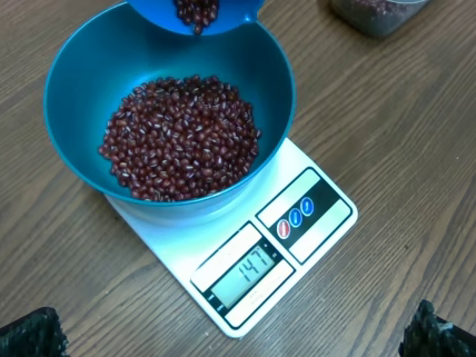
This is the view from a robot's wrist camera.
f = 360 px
I wonder which is closer to the gripper fingertips, the display near (247, 271) or the blue bowl near (119, 53). Answer in JSON.
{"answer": "display"}
my fingertips and the white scale near (237, 249), less than 0.27 m apart? Answer in JSON.
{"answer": true}
